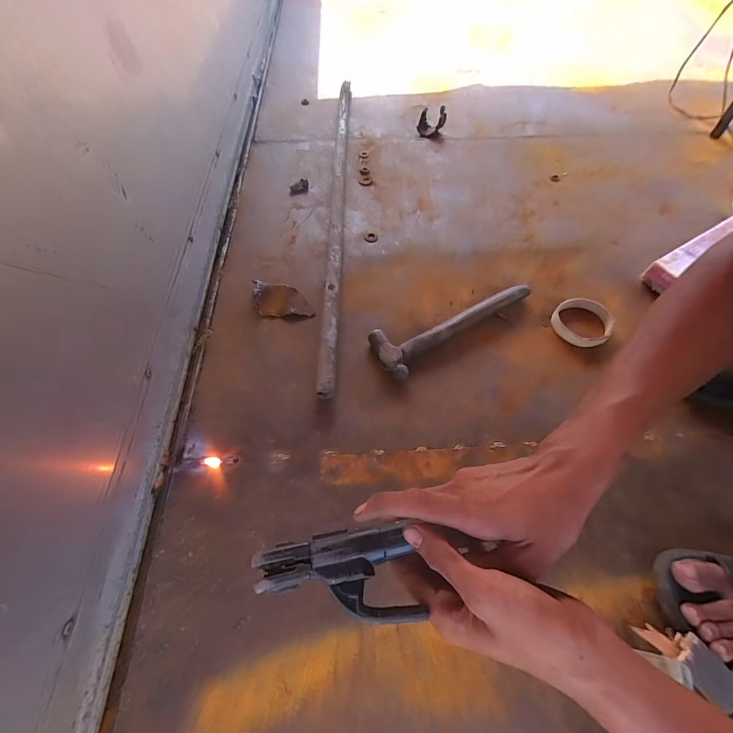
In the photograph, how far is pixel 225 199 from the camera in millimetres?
732

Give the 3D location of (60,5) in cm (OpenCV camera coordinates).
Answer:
(-28.2, -33.2, 32.9)

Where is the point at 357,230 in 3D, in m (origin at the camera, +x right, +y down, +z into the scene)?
(-0.018, -0.263, 0.689)

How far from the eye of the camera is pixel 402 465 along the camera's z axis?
0.451m

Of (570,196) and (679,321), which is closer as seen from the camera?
(679,321)

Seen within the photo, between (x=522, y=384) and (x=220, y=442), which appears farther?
(x=522, y=384)

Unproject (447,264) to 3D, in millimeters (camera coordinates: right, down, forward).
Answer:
(148, -188, 655)

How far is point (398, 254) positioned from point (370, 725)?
2.079 feet

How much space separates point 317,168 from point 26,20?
56.0 cm

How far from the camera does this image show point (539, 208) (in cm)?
73.0

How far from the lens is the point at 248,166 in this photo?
805 mm

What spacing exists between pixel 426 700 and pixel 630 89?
148.5cm

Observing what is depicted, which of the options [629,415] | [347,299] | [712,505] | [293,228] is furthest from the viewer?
[293,228]

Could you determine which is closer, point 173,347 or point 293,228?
point 173,347

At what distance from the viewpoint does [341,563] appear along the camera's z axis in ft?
0.825

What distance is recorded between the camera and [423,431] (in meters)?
0.484

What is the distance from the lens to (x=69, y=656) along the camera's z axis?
326 mm

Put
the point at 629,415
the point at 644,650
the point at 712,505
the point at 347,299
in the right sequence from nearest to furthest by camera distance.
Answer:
the point at 629,415 < the point at 644,650 < the point at 712,505 < the point at 347,299

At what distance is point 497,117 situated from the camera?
3.036 feet

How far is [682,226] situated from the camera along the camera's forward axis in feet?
2.269

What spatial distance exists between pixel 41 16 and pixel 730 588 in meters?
0.842

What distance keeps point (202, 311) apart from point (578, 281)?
2.142ft

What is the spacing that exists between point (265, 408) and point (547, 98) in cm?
112.8
